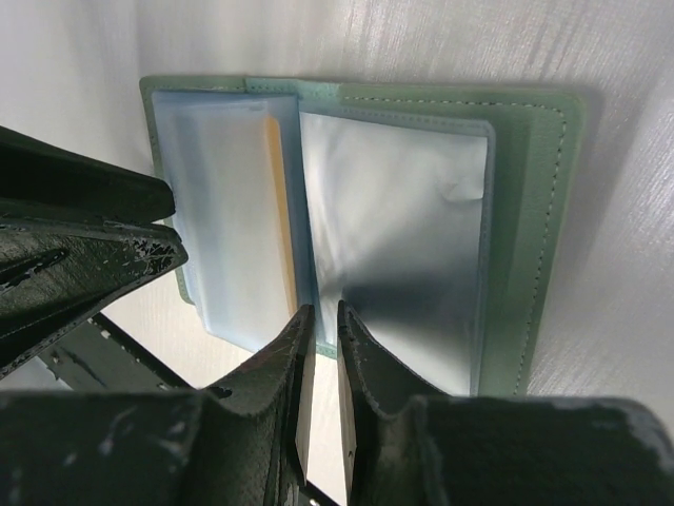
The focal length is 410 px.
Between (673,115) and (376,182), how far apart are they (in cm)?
7.0

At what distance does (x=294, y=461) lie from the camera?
0.077 meters

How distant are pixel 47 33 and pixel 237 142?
0.127 metres

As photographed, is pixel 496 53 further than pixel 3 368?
No

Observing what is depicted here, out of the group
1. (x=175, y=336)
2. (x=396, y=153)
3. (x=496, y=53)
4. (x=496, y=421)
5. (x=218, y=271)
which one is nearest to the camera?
(x=496, y=421)

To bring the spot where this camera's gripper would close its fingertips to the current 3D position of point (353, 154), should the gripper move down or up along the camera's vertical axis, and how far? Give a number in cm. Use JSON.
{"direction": "up", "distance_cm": 5.1}

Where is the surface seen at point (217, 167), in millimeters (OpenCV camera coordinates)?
(-44, -33, 152)

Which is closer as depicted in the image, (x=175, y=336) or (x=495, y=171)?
(x=495, y=171)

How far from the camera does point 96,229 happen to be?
12.4 centimetres

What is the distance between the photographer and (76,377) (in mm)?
349

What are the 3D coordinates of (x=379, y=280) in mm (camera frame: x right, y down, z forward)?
(14, 8, 136)

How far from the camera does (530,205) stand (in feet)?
0.341

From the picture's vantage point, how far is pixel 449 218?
11.6 centimetres

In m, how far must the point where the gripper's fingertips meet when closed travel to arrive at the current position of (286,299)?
0.017

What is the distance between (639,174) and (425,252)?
0.055 metres

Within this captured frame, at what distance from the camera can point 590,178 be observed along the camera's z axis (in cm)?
9.4

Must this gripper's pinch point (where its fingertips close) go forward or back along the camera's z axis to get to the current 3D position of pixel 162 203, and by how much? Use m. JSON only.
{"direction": "forward", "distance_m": 0.020}

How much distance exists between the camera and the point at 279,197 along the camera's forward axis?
13.8 centimetres

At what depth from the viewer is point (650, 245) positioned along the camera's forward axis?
3.66 inches

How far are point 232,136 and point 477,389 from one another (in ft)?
0.391

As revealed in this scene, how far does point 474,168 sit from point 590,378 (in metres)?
0.067

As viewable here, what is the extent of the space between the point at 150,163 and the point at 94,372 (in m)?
0.224

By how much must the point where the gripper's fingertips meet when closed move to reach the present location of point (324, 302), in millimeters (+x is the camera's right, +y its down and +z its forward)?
(-1, -3, 4)

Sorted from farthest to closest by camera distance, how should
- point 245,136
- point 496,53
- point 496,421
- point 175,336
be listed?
point 175,336 → point 245,136 → point 496,53 → point 496,421

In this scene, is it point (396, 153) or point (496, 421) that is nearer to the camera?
point (496, 421)

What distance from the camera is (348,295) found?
0.480 ft

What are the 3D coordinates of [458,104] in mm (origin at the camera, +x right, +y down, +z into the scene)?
(31, -38, 103)
